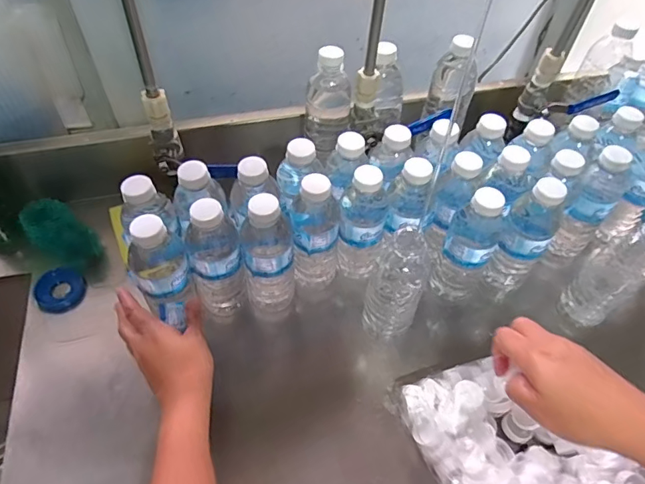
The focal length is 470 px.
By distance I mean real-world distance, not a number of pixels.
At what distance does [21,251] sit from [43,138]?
6.41 inches

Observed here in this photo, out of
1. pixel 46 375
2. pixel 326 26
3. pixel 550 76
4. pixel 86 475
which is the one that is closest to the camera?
pixel 86 475

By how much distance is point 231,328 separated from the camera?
593 millimetres

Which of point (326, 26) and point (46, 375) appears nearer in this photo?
point (46, 375)

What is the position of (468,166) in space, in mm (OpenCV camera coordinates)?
(160, -83, 513)

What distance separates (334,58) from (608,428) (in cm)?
46.1

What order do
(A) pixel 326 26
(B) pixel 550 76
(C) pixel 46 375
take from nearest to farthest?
(C) pixel 46 375 < (B) pixel 550 76 < (A) pixel 326 26

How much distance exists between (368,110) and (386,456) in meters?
0.407

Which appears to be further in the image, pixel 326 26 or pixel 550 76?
pixel 326 26

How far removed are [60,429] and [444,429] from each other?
1.306 ft

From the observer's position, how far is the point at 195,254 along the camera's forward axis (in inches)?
19.60

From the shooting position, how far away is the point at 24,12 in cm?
56.0

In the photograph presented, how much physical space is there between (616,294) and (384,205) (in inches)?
11.02

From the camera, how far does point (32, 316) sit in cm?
58.3

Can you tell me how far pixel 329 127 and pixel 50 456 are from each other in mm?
507

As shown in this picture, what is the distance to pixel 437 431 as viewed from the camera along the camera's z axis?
47.1cm

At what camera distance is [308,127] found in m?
0.659

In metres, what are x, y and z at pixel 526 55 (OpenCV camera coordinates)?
(0.347, -0.318, 0.797)

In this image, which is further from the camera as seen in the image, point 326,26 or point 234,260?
point 326,26

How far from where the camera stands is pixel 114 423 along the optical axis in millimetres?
505

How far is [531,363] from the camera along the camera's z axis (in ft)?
1.227

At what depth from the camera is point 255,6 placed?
68.4 centimetres

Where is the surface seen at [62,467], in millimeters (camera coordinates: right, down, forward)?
(-263, 228, 474)
